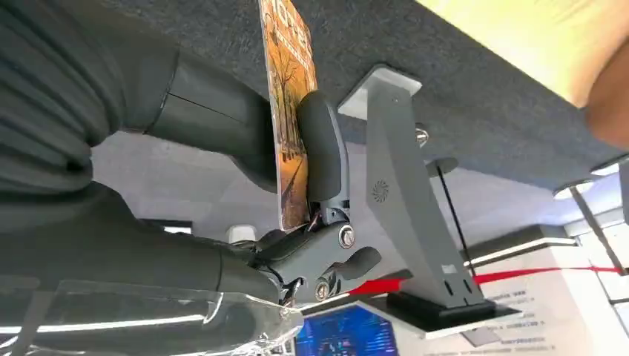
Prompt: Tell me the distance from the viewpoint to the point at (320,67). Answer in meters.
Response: 1.4

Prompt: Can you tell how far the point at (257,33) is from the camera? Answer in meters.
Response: 1.2

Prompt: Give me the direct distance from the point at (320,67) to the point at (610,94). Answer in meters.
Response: 1.1

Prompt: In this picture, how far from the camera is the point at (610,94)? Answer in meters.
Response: 0.4

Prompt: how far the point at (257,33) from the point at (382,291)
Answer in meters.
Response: 1.1

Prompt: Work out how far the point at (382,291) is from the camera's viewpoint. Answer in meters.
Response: 1.3

